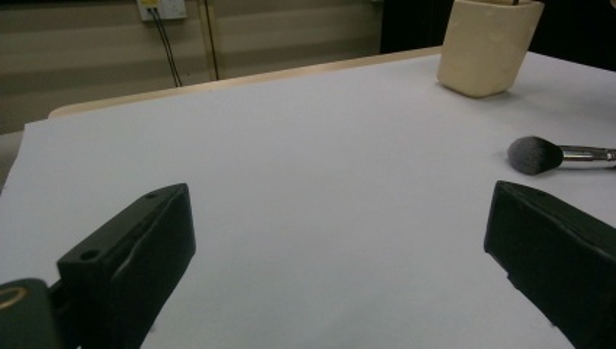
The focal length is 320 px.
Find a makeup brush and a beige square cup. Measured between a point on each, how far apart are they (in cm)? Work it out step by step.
Makeup brush: at (535, 156), depth ≈ 26.6 cm
Beige square cup: at (493, 25), depth ≈ 35.7 cm
Offset in the image plane ≈ 15.6 cm
Depth offset = 35.7 - 26.6 = 9.1 cm
Straight-line distance = √(offset in the image plane² + depth offset²) = √(15.6² + 9.1²) = 18.1 cm
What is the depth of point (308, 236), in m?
0.218
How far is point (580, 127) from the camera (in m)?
0.352
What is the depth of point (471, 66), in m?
0.391
